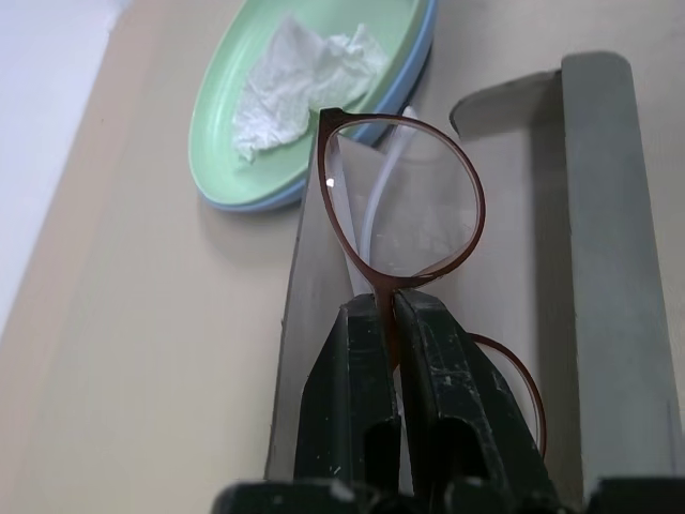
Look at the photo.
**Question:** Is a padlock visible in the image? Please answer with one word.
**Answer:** No

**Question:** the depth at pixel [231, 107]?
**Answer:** Looks like 11.3 inches.

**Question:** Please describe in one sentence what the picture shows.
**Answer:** A black gripper holds a pair of brown-framed eyeglasses over an open grey container, beside a green plate that holds a crumpled white tissue and rests on a blue one.

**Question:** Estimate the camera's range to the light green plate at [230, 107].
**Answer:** I'd estimate 11.4 inches.

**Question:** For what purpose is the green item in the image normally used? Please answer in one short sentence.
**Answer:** It is normally used for serving or holding food.

